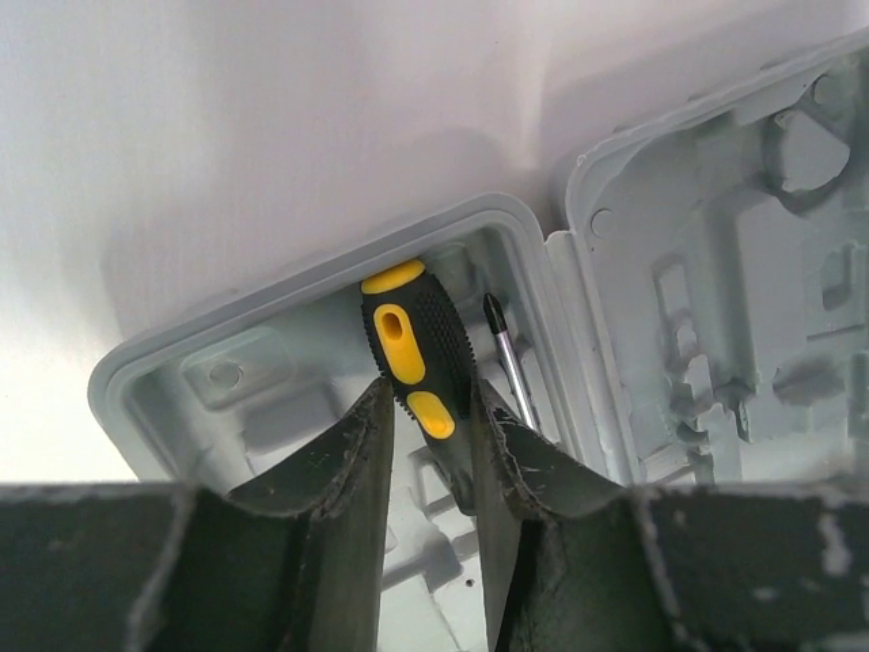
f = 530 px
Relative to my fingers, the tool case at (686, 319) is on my right.
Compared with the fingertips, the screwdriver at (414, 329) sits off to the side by 0.4 cm left.
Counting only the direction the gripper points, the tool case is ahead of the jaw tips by 3.5 cm.
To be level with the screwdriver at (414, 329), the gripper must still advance 0.6 cm.
